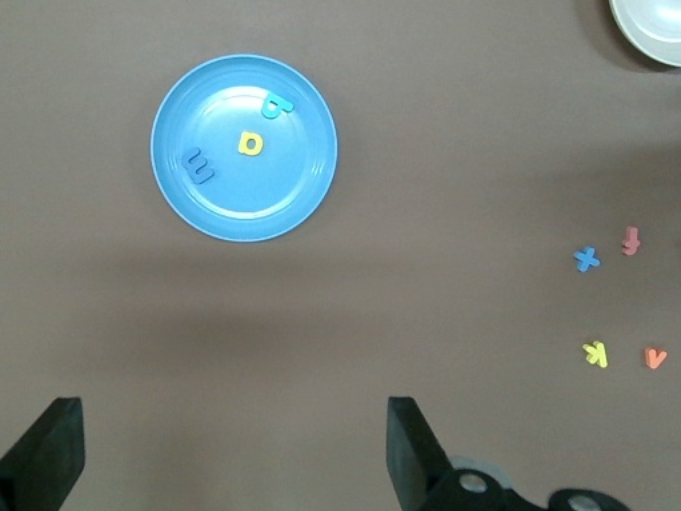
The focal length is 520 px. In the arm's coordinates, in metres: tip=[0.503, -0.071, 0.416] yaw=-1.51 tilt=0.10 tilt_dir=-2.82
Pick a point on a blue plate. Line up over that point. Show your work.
Blue plate: at (239, 200)
Going straight down, the gripper lands at: (249, 200)
Gap right in the image ≈ -0.011 m
Gap up in the image ≈ 0.000 m
Image right, in the arm's axes = (cos(yaw), sin(yaw)) = (cos(-1.51), sin(-1.51)) = (0.061, -0.998)
Image up, in the arm's axes = (-sin(yaw), cos(yaw)) = (0.998, 0.061)
Move = gap right · image right + gap up · image up = -0.011 · (0.061, -0.998) + 0.000 · (0.998, 0.061) = (-0.001, 0.011) m
Goal = tip + move = (0.503, -0.071) + (-0.001, 0.011) = (0.502, -0.060) m
Distance to move = √((-0.001)² + 0.011²) = 0.011 m
Lined up before moving (within 0.02 m)? 0.011 < 0.02, so yes
